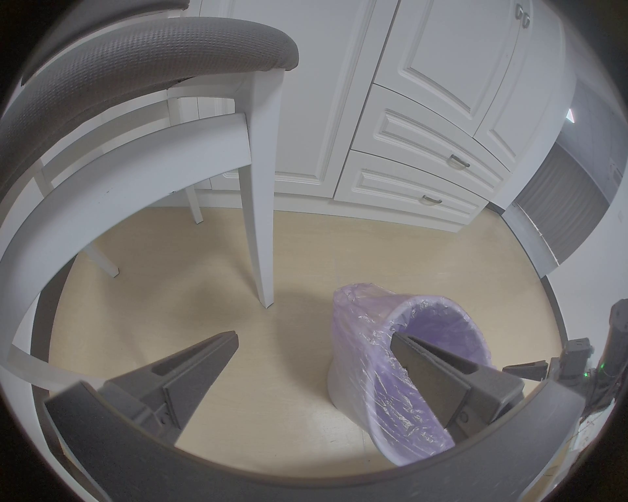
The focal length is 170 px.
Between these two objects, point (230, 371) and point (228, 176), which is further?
point (228, 176)

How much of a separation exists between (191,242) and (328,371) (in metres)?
0.52

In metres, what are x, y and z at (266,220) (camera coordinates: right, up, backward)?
(-0.052, 0.034, -0.178)

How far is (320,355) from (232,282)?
282mm

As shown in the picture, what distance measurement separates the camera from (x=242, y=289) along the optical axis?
1.326 feet

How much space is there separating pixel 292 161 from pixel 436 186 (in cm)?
52.1

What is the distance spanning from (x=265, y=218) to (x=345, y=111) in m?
0.37

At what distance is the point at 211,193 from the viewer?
498mm

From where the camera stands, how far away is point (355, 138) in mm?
393

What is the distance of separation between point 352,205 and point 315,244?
0.21 metres

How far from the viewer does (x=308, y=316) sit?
401mm

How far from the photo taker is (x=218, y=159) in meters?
0.10

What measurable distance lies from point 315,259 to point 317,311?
0.16 m

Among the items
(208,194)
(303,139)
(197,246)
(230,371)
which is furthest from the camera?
(208,194)

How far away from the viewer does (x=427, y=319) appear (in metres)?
0.22

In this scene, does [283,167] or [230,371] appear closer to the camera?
[230,371]

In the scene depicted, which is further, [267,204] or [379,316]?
[379,316]

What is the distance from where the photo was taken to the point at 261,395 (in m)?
0.27

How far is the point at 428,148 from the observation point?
0.41m

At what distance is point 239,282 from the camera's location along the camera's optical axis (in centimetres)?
41.4

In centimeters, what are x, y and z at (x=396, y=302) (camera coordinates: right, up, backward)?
(10.5, -6.5, -19.8)

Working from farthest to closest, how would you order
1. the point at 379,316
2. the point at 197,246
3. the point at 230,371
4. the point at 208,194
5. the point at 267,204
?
the point at 208,194, the point at 197,246, the point at 230,371, the point at 379,316, the point at 267,204

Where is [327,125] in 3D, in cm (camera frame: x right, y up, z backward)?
(3.4, 31.6, -36.5)
